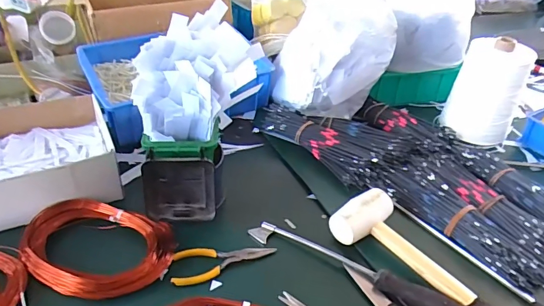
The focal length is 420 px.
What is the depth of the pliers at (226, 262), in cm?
48.6
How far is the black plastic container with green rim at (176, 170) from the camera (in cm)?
51.3
